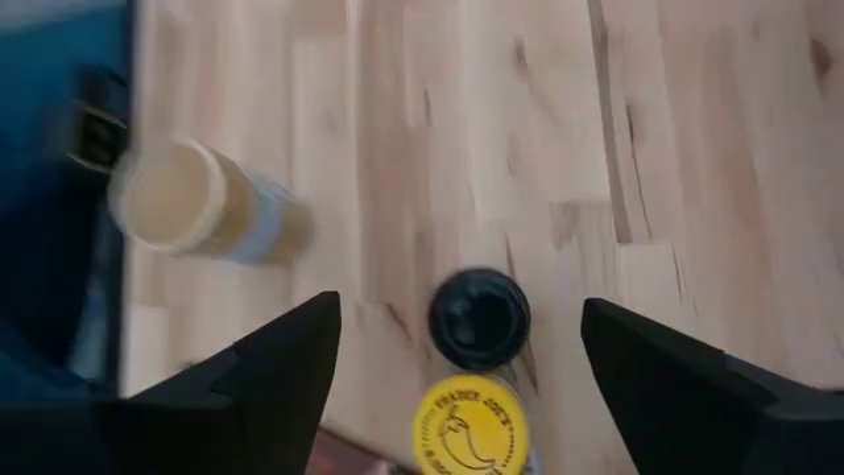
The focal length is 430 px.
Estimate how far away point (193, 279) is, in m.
0.32
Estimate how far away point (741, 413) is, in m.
0.06
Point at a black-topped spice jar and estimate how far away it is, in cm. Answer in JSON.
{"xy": [480, 317], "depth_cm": 18.2}
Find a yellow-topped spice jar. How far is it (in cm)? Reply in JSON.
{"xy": [471, 421], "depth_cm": 17.4}
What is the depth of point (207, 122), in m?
0.34
